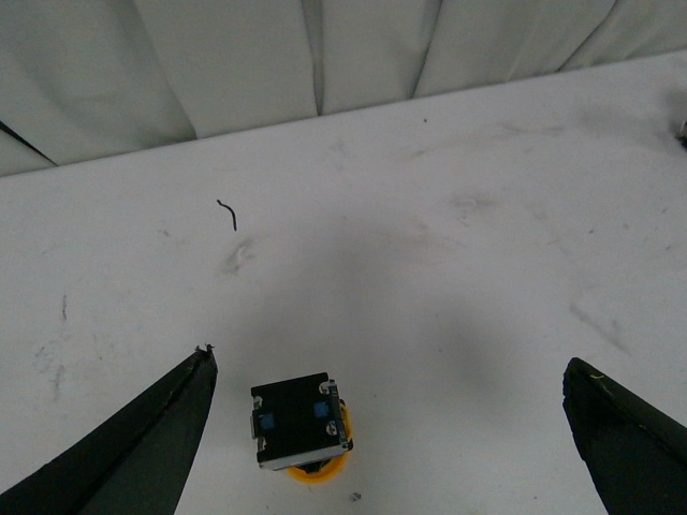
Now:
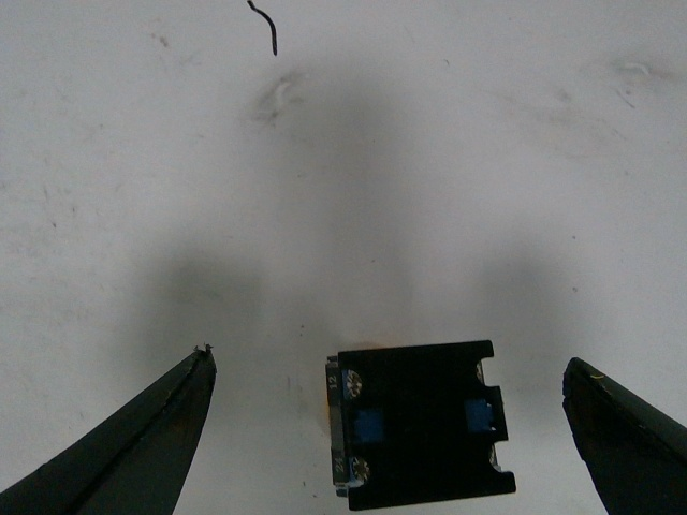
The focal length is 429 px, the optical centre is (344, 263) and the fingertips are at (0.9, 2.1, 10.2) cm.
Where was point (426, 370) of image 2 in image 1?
[295, 391]
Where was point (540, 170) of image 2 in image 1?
[411, 275]
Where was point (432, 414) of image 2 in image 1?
[299, 413]
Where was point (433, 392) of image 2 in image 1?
[298, 401]
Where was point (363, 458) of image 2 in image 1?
[263, 437]
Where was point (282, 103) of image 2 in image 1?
[241, 259]
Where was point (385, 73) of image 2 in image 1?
[306, 231]
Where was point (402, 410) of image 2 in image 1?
[283, 412]
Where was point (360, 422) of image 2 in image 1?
[262, 420]
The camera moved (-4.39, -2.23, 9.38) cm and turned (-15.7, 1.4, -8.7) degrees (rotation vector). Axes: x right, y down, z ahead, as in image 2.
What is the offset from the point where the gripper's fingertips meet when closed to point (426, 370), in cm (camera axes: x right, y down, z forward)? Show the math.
Match in image 1: (295, 391)
Lens distortion: small
Corrected for the turn = (295, 391) rotated by (15.7, -1.4, 8.7) degrees = (277, 261)
Parallax in x = 277 - 426 = -149 px
Pixels from centre = 277 - 344 = -67 px
Depth = (focal length × move right - pixels from centre × move ahead) / parallax = (429 × (-4.39) - (-67) × 9.38) / (-149) = (-1883.31 - (-628.46)) / (-149) = -1254.85 / (-149) = 8.4 cm
Right of the camera = (x - centre x) × depth / focal length = (426 - 344) × 8.4 / 429 = 1.6 cm
Down from the camera = (y - centre y) × depth / focal length = (370 - 263) × 8.4 / 429 = 2.1 cm
From the fingertips = (right, down, depth) - fingertips = (1.6, 2.1, 8.4) - (0.9, 2.1, 10.2) = (0.7, 0.0, -1.8) cm
Between the fingers? yes
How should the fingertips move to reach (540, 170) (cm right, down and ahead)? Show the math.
Match in image 1: (411, 275)
Lens distortion: small
Corrected for the turn = (411, 275) rotated by (15.7, -1.4, 8.7) degrees = (408, 166)
Parallax in x = 408 - 540 = -132 px
Pixels from centre = 408 - 344 = 64 px
Depth = (focal length × move right - pixels from centre × move ahead) / parallax = (429 × (-4.39) - 64 × 9.38) / (-132) = (-1883.31 - 600.32) / (-132) = -2483.63 / (-132) = 18.8 cm
Right of the camera = (x - centre x) × depth / focal length = (540 - 344) × 18.8 / 429 = 8.6 cm
Down from the camera = (y - centre y) × depth / focal length = (170 - 263) × 18.8 / 429 = -4.1 cm
From the fingertips = (right, down, depth) - fingertips = (8.6, -4.1, 18.8) - (0.9, 2.1, 10.2) = (7.7, -6.2, 8.6) cm
Between the fingers? no
